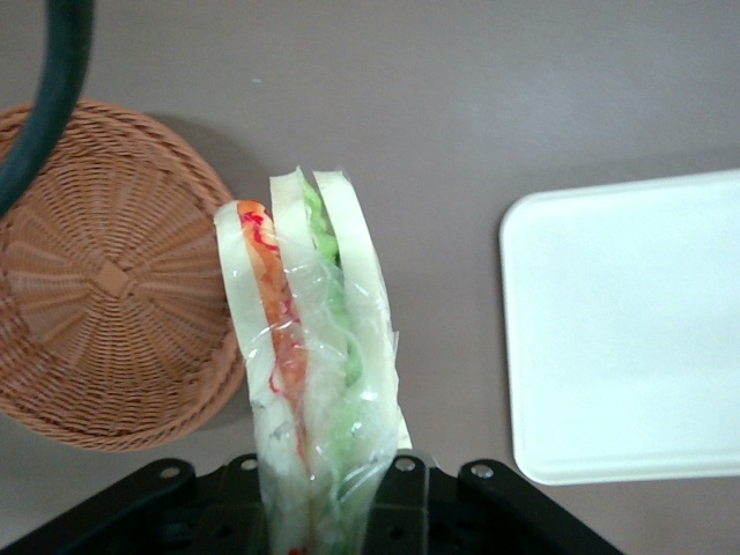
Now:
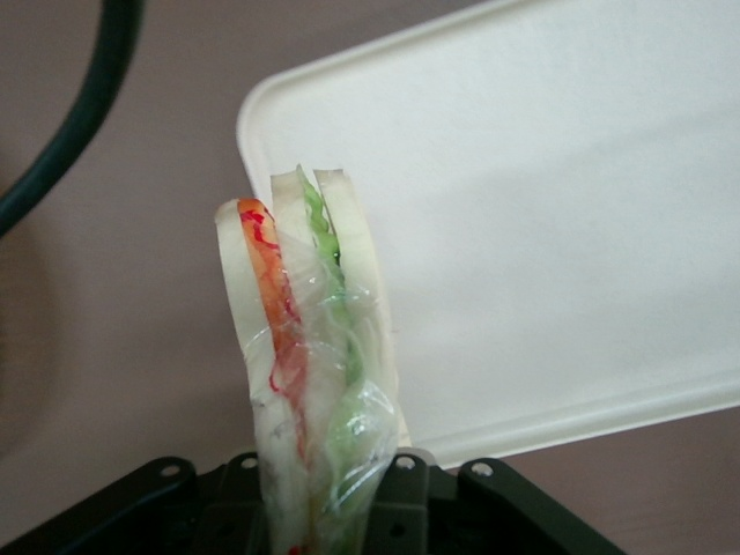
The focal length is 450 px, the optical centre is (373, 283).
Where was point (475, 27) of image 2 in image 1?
[681, 186]
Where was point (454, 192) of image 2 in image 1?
[639, 292]
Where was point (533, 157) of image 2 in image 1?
[699, 279]
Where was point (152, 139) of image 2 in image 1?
[429, 214]
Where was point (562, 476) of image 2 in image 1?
[665, 505]
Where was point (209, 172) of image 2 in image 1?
[465, 245]
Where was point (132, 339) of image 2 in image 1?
hidden
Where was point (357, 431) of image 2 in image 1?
moved
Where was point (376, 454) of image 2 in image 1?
moved
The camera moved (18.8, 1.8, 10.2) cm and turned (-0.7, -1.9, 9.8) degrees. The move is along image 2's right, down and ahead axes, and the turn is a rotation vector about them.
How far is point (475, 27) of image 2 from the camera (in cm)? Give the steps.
In image 1: (681, 186)
Lens distortion: small
Corrected for the turn = (681, 186) rotated by (0.7, 1.9, -9.8) degrees = (682, 124)
Parallax in x = 682 - 475 = 207 px
Pixels from centre = 682 - 373 = 309 px
Depth = (focal length * move right - pixels from centre * move ahead) / parallax = (450 * 18.8 - 309 * 10.2) / 207 = (8460 - 3151.8) / 207 = 5308.2 / 207 = 25.6 cm
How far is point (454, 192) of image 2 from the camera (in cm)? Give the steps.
In image 1: (639, 292)
Lens distortion: small
Corrected for the turn = (639, 292) rotated by (0.7, 1.9, -9.8) degrees = (657, 239)
Parallax in x = 657 - 454 = 203 px
Pixels from centre = 657 - 373 = 284 px
Depth = (focal length * move right - pixels from centre * move ahead) / parallax = (450 * 18.8 - 284 * 10.2) / 203 = (8460 - 2896.8) / 203 = 5563.2 / 203 = 27.4 cm
